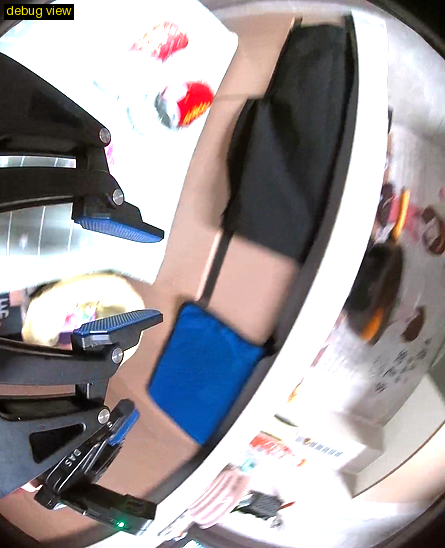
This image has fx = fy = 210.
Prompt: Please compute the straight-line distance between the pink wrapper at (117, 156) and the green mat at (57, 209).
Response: 0.113m

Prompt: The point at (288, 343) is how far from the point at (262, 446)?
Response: 0.581m

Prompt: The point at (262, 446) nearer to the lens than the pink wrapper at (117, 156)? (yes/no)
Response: No

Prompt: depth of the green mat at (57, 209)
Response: 0.218m

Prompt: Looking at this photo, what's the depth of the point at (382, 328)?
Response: 0.362m

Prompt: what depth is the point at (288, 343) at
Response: 0.297m

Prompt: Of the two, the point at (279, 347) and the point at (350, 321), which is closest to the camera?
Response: The point at (279, 347)

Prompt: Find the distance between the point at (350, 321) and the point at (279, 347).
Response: 0.318m

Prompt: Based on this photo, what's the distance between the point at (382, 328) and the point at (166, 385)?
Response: 0.544m

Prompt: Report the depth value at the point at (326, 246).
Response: 0.281m

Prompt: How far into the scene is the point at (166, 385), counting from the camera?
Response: 0.468m

